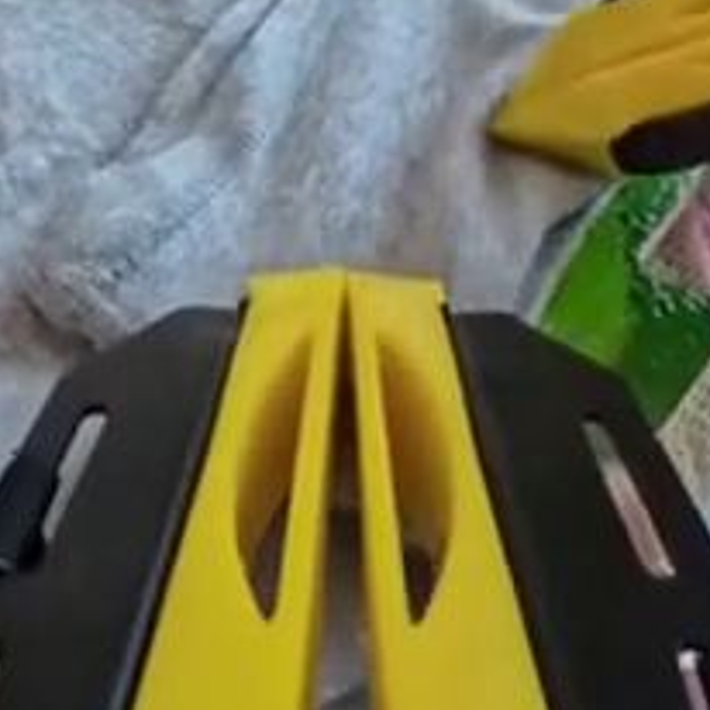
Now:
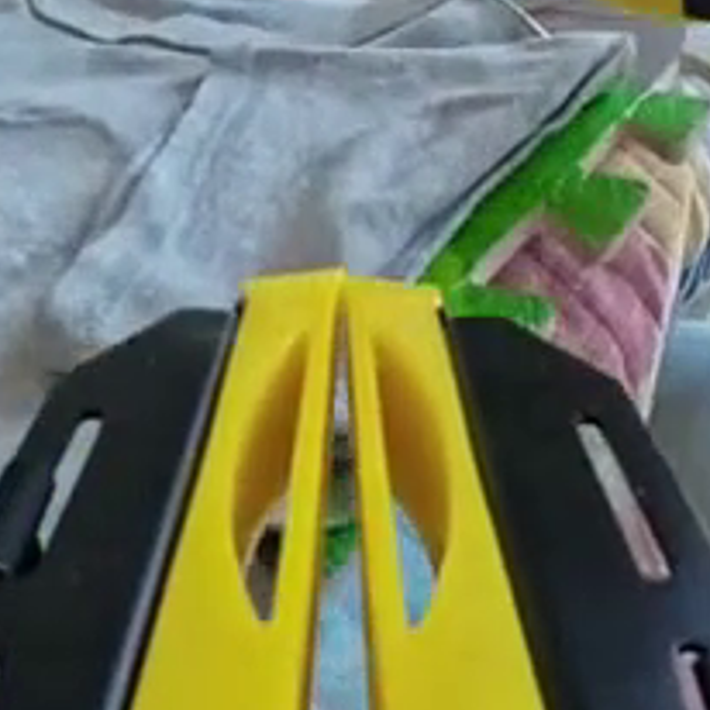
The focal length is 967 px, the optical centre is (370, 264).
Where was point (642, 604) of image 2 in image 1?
on the gripper
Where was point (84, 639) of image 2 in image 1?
on the gripper
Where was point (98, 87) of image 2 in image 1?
out of view
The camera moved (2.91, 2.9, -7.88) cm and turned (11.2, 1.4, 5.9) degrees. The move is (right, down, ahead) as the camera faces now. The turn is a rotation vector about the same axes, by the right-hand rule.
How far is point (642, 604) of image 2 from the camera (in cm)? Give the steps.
In image 1: it moves with the camera, so can't triangulate
Estimated depth ≈ 7.8 cm
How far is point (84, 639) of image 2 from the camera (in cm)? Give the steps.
In image 1: it moves with the camera, so can't triangulate
Estimated depth ≈ 7.4 cm
